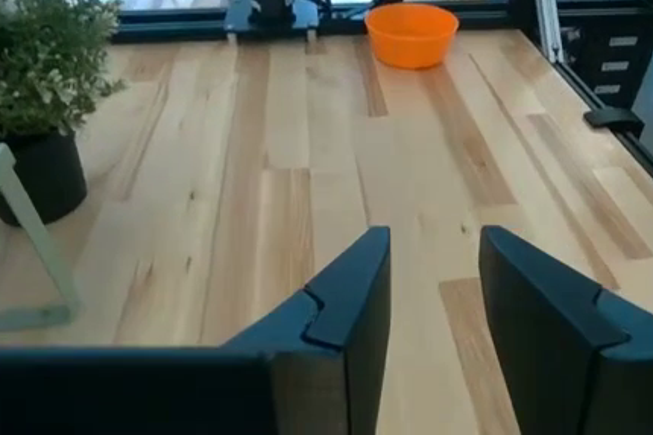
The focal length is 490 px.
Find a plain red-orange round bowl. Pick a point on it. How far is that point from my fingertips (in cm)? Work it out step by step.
Where the fingertips would meet: at (439, 252), depth ~ 11.0 cm
Plain red-orange round bowl: at (415, 25), depth ~ 68.4 cm
Ahead = object depth - fingertip depth = 68.4 - 11.0 = 57.4 cm
Right of the fingertips ~ 2.0 cm
Down from the fingertips ~ -21.4 cm
Distance = sqrt(ahead**2 + right**2 + down**2) = sqrt(57.4**2 + 2.0**2 + (-21.4)**2) = 61.3 cm
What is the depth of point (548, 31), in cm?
66.5
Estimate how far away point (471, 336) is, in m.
0.325
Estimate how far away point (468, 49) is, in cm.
67.7
